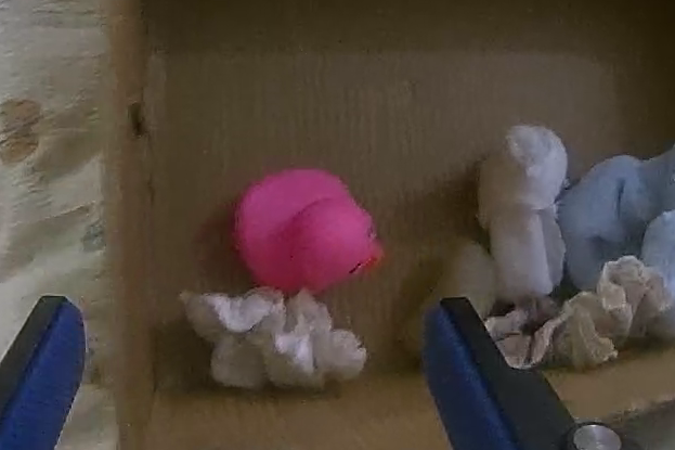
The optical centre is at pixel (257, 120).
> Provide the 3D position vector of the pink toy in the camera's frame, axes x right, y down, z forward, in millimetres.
(15, 33, 213)
